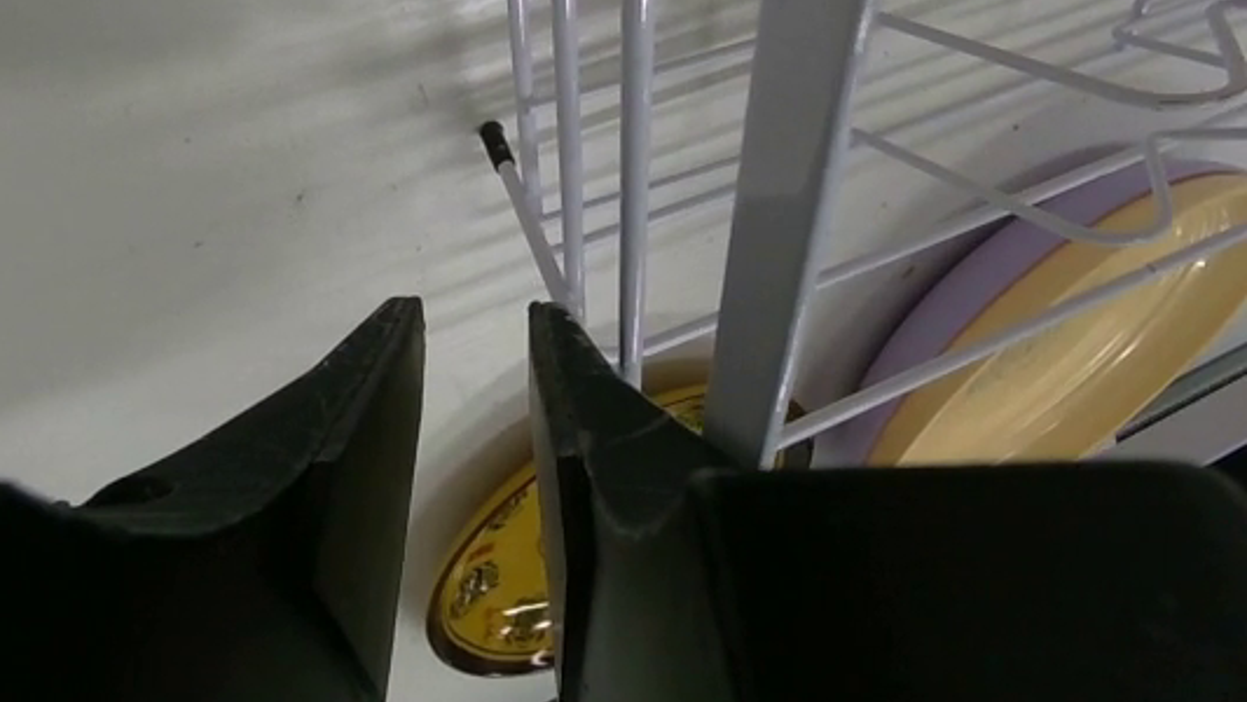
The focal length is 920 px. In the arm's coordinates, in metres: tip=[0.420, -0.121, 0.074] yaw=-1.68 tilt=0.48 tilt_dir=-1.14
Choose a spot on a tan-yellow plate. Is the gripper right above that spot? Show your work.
Tan-yellow plate: pixel (1051, 394)
Spot straight below the gripper: (362, 141)
Offset right in the image ≈ 0.300 m
Offset up in the image ≈ -0.212 m
Image right, in the arm's axes = (cos(yaw), sin(yaw)) = (cos(-1.68), sin(-1.68)) = (-0.109, -0.994)
Image up, in the arm's axes = (-sin(yaw), cos(yaw)) = (0.994, -0.109)
Move = offset right × image right + offset up × image up = 0.300 × (-0.109, -0.994) + (-0.212) × (0.994, -0.109) = (-0.243, -0.275) m
Target = tip + move = (0.420, -0.121) + (-0.243, -0.275) = (0.177, -0.396) m
Length of the move = √((-0.243)² + (-0.275)²) = 0.367 m
Lined up (within 0.02 m)? 0.367 ≥ 0.02, so no
